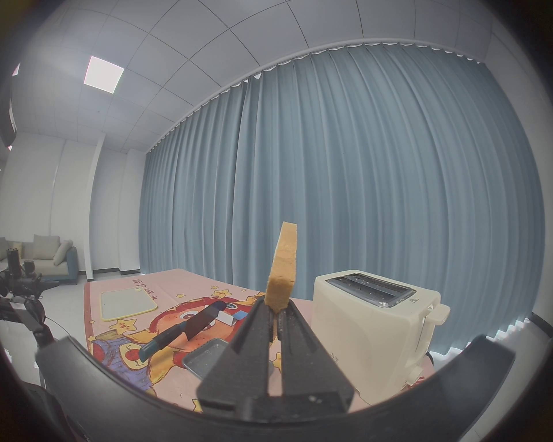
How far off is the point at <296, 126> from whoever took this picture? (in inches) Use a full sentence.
The camera sees the point at <296, 126> at a depth of 42.5 in.
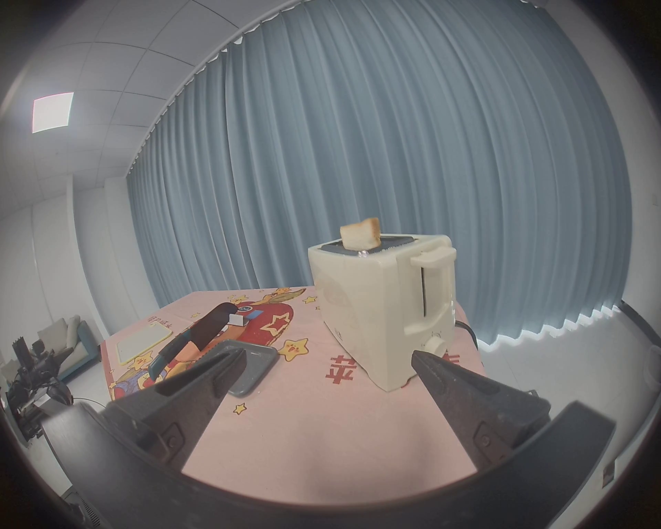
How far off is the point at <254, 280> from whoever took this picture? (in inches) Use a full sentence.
The camera sees the point at <254, 280> at a depth of 52.1 in.
